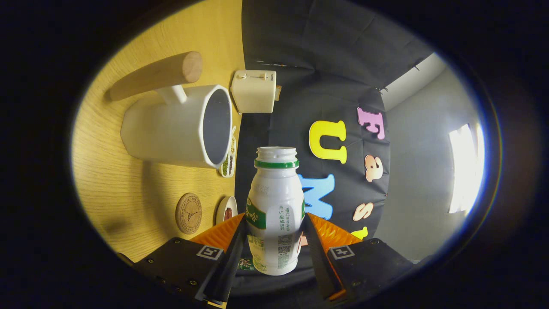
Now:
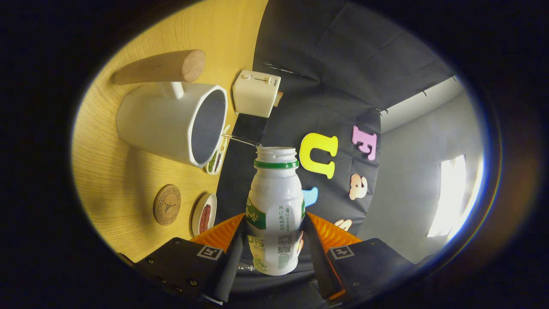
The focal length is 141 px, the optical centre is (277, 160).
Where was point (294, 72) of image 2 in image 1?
[288, 65]
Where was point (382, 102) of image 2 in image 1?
[379, 81]
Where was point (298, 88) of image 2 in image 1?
[295, 79]
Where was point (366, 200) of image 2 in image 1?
[384, 180]
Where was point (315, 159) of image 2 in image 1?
[326, 145]
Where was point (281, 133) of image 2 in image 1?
[287, 126]
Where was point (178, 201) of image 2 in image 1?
[199, 208]
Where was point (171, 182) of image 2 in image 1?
[189, 190]
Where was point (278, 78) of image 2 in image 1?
[273, 72]
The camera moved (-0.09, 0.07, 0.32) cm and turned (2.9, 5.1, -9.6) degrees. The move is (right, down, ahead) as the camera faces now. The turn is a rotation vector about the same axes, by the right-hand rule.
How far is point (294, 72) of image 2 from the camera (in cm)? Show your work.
Same point in image 1: (288, 65)
Lens distortion: too large to triangulate
Depth ≈ 82.1 cm
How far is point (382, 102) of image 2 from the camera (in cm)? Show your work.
Same point in image 1: (379, 81)
Lens distortion: too large to triangulate
Depth ≈ 92.2 cm
